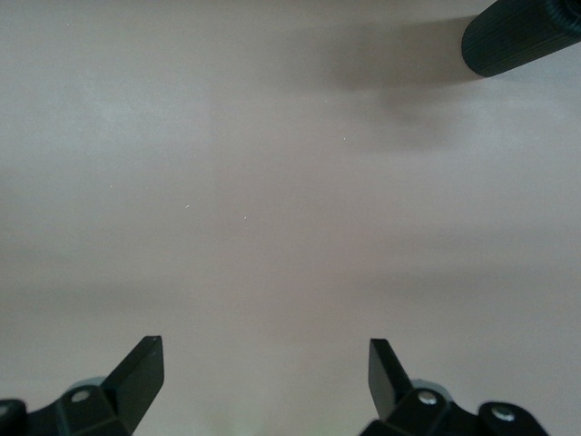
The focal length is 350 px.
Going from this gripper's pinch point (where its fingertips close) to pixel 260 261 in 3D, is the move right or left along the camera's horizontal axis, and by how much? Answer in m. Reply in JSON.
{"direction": "left", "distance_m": 0.046}

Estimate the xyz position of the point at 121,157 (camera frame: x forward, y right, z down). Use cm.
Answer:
(57.4, -28.2, -10.2)

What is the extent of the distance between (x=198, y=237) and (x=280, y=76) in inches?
11.66

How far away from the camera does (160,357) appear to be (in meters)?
0.153

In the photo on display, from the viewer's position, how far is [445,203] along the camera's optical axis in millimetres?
593

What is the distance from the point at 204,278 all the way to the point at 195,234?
79mm

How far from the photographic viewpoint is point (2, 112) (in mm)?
560

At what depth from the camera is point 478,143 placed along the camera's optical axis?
0.576 metres

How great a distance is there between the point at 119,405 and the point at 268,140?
0.493 metres

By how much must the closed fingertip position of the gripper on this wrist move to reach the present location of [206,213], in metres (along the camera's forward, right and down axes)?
(0.428, -0.134, -0.071)

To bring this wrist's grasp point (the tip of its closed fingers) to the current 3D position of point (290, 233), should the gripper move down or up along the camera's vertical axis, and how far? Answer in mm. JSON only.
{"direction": "up", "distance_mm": 35}

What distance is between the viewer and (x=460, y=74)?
0.557 metres

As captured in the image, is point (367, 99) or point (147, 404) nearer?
point (147, 404)

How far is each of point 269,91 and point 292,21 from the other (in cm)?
11.1

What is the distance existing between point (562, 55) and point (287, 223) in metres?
0.515

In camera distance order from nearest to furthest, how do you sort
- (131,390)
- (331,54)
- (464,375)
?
(131,390) → (331,54) → (464,375)

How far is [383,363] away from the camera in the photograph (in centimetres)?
12.6

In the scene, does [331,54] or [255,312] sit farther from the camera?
[255,312]

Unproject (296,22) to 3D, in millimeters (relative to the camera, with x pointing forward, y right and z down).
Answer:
(541, 6, -306)

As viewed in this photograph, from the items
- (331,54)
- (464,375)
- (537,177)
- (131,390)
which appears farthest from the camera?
(464,375)

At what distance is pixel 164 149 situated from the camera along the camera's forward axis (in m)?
0.572

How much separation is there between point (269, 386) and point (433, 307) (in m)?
0.333

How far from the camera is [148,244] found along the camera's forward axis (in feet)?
1.969

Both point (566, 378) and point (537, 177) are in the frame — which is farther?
point (566, 378)

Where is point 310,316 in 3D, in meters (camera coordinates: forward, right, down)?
(0.625, 0.031, 0.173)

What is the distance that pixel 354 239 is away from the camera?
60.2cm

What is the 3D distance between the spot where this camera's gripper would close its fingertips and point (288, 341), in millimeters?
495
